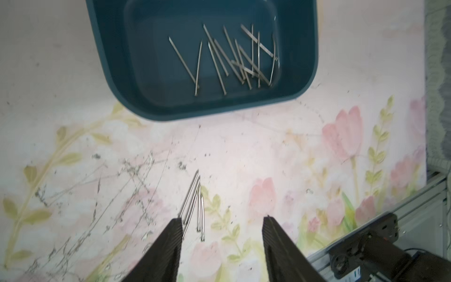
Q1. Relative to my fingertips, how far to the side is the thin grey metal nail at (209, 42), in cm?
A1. Best guess: 1.9 centimetres left.

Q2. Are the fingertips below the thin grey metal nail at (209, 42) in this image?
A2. Yes.

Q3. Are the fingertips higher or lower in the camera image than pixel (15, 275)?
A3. In the camera image, the fingertips appear higher than pixel (15, 275).

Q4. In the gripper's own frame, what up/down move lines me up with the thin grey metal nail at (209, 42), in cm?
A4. Move 9.9 centimetres up.

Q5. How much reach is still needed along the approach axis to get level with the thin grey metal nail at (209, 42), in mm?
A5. That'd be 197 millimetres.

